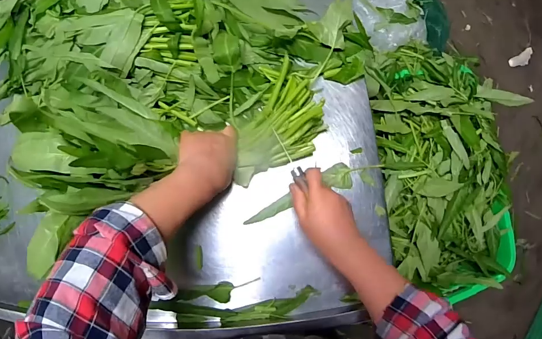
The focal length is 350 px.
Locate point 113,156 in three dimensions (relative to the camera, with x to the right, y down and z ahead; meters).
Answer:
(-0.166, -0.009, 0.343)

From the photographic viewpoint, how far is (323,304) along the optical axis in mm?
494

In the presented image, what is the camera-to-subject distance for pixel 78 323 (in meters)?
0.220

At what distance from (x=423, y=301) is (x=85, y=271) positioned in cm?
33.9

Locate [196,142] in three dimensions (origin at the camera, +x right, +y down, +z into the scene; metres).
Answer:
(-0.095, -0.033, 0.440)

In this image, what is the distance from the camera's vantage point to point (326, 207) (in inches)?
17.58

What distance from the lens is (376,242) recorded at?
0.518 m

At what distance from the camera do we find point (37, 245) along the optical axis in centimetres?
29.2

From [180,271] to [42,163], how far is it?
0.253m

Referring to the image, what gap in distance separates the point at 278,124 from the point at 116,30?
279 millimetres

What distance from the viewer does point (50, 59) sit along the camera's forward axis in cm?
49.4

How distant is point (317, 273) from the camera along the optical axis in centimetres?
50.7

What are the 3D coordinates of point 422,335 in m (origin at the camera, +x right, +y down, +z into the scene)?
(0.158, 0.187, 0.324)

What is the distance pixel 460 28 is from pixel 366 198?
1.361 m

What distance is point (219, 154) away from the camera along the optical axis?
431 millimetres

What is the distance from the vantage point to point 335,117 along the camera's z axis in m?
0.533

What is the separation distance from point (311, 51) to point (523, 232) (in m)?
1.424
